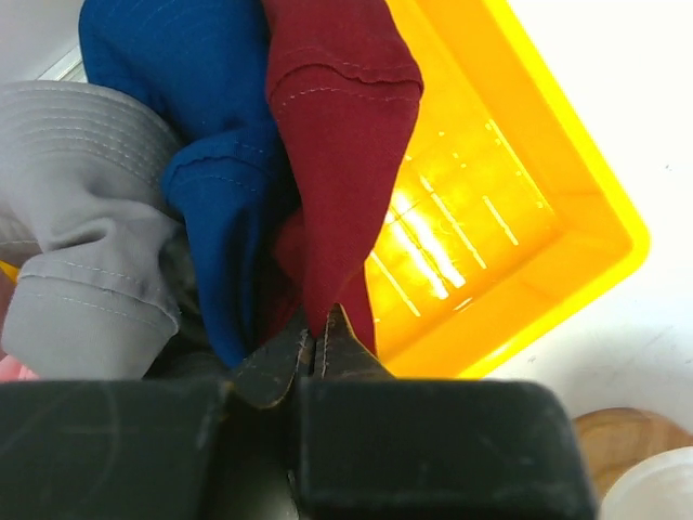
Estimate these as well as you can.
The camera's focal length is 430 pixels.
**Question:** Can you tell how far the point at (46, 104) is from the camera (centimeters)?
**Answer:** 18.2 centimeters.

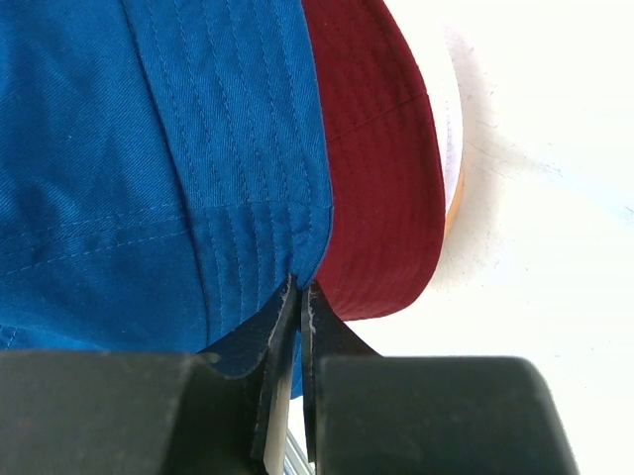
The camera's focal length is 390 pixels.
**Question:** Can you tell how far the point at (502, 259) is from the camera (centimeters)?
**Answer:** 23.4 centimeters.

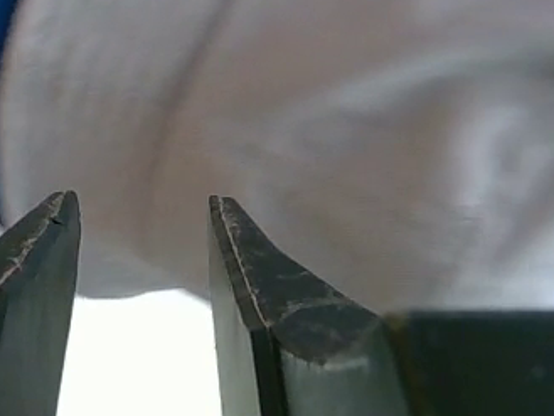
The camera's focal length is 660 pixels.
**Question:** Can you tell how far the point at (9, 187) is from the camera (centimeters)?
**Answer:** 18.6 centimeters.

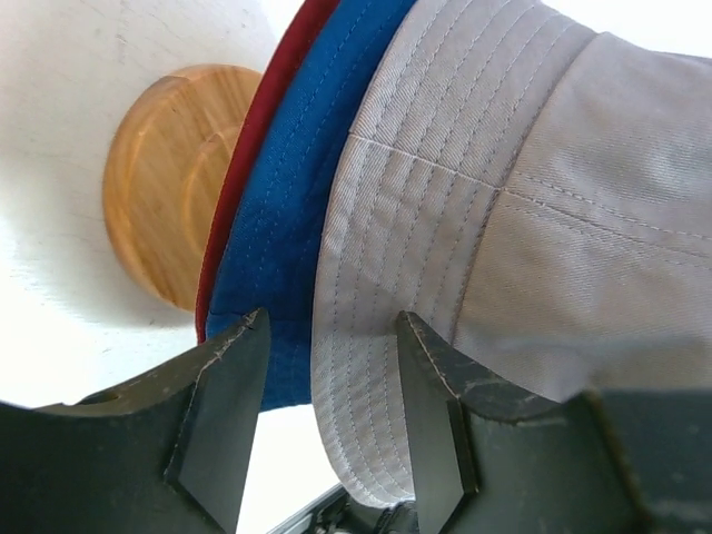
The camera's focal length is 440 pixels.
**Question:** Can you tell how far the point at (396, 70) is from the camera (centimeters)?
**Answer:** 12.1 centimeters.

